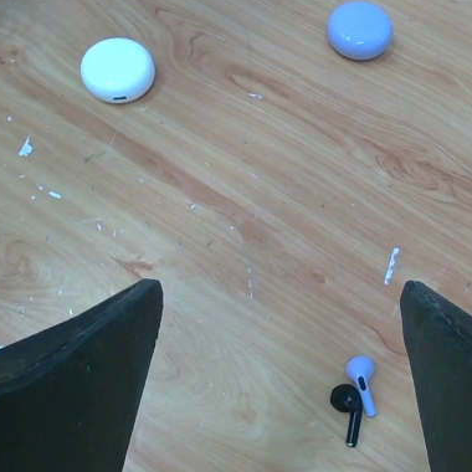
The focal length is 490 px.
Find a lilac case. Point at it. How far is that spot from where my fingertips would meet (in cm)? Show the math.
Where the fingertips would meet: at (279, 294), depth: about 14.9 cm
Lilac case: at (359, 30), depth: about 35.9 cm
Ahead = object depth - fingertip depth = 35.9 - 14.9 = 21.0 cm
Right of the fingertips: about 5.0 cm
Down from the fingertips: about -16.8 cm
Distance = sqrt(ahead^2 + right^2 + down^2) = sqrt(21.0^2 + 5.0^2 + (-16.8)^2) = 27.4 cm
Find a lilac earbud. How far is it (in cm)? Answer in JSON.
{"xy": [363, 381], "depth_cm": 26.6}
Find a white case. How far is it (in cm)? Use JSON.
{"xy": [117, 70], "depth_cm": 32.8}
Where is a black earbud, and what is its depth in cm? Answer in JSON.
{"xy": [345, 409], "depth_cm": 26.7}
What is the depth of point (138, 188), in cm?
31.5
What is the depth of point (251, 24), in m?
0.378
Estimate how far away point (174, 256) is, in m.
0.299
